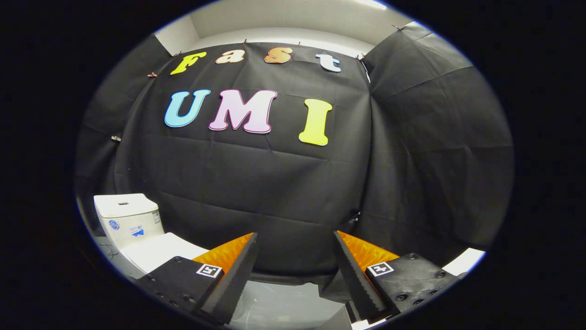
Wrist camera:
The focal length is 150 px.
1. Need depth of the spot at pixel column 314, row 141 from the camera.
84.1 cm
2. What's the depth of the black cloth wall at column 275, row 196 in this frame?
77.1 cm
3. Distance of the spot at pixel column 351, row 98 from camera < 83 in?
yes
